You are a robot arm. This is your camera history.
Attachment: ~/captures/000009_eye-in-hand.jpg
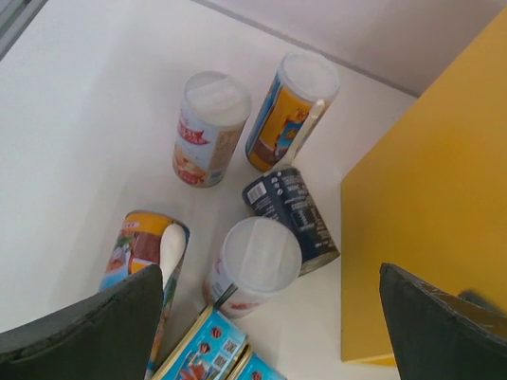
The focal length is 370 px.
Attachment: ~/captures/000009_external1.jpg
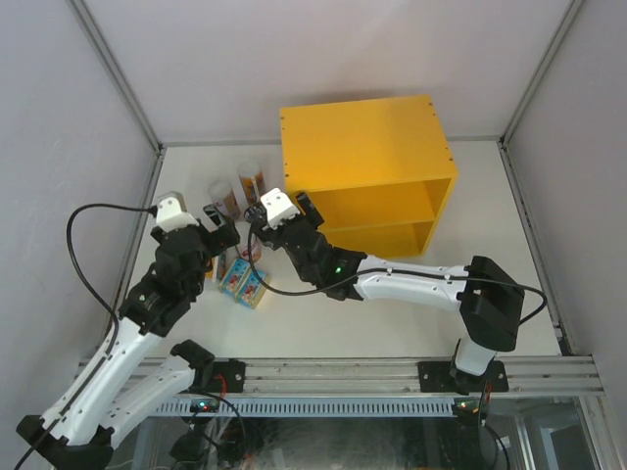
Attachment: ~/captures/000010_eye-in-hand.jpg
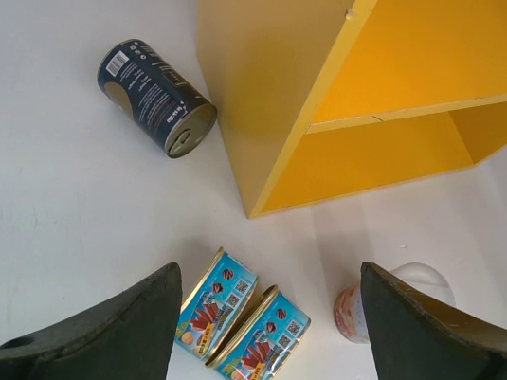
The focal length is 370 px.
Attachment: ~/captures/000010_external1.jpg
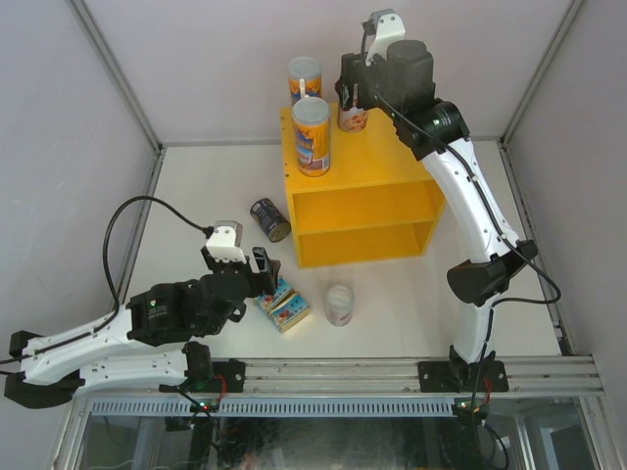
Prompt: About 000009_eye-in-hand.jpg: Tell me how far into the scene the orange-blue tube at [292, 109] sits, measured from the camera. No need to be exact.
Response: 37 cm

